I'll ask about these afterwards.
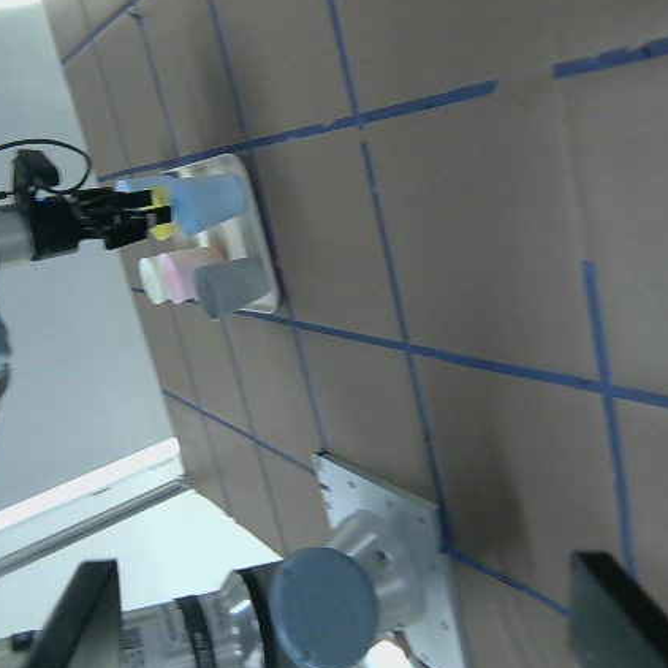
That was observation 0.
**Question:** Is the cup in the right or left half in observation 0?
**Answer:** Left.

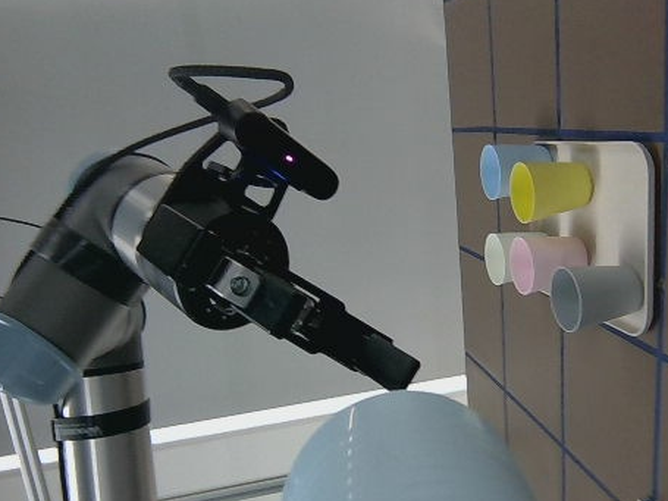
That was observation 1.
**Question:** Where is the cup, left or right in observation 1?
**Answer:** Right.

